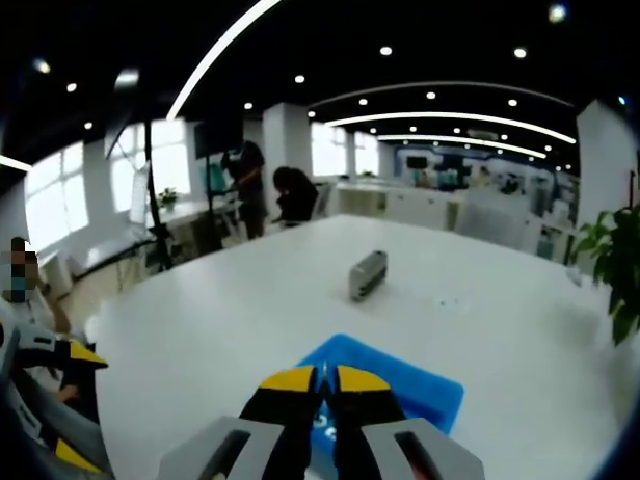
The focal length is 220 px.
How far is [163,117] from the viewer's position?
2.651 meters

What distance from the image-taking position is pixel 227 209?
1.953 metres

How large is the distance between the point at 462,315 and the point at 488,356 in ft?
0.375

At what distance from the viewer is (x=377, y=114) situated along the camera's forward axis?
162.62 inches

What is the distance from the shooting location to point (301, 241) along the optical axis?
0.769 meters

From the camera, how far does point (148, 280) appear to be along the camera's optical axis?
0.517 metres

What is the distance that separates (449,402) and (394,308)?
235mm

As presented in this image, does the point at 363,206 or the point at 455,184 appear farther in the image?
the point at 455,184

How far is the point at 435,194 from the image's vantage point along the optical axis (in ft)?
7.591

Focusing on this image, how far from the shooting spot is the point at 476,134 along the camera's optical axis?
141.34 inches

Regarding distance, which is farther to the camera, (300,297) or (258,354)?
(300,297)

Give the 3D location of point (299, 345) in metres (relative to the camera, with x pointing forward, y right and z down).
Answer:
(0.307, -0.032, 0.161)

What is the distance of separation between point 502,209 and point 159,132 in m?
4.588

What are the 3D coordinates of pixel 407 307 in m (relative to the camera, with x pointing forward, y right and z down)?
(0.383, 0.169, 0.127)

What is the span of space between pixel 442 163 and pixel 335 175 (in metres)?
2.743

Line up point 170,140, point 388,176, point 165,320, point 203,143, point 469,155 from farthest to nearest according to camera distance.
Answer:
point 388,176, point 469,155, point 170,140, point 203,143, point 165,320

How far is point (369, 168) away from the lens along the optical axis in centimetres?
557.0

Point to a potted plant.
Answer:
(621, 273)
